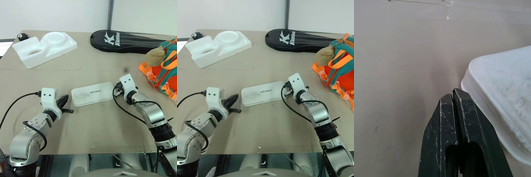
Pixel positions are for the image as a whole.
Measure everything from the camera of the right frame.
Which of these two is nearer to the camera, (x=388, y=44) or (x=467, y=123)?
(x=467, y=123)

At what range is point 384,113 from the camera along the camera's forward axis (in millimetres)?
103

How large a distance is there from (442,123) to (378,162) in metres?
0.052

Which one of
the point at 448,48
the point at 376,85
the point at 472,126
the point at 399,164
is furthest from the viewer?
the point at 448,48

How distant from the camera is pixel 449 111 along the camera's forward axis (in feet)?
0.235

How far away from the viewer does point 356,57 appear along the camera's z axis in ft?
0.416

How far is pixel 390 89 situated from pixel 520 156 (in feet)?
0.331

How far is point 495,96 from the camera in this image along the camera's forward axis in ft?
0.314

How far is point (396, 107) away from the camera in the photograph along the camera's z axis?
0.107 m

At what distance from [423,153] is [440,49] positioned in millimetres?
118

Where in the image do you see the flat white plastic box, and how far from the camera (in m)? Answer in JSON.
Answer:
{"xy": [517, 100], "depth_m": 0.095}

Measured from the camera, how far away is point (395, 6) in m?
0.186

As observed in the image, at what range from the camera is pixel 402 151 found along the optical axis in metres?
0.090

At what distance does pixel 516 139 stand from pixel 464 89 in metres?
0.055

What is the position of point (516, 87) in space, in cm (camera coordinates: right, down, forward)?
(5.2, 0.0, 10.3)

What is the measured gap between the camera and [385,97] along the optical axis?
110 millimetres

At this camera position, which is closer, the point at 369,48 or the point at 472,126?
the point at 472,126

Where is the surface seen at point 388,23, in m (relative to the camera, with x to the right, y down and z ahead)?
(-0.061, -0.073, 0.163)
